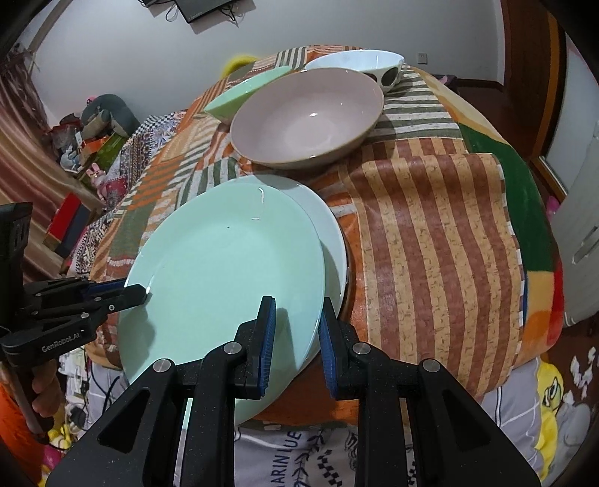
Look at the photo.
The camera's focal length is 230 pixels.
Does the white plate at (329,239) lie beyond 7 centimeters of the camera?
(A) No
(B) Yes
(B) Yes
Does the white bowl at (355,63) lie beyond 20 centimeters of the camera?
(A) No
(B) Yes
(B) Yes
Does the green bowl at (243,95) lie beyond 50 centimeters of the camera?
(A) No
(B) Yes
(A) No
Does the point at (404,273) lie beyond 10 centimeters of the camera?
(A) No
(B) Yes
(B) Yes
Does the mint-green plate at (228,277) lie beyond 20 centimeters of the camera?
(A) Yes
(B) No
(B) No
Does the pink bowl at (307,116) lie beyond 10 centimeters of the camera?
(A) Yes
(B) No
(A) Yes
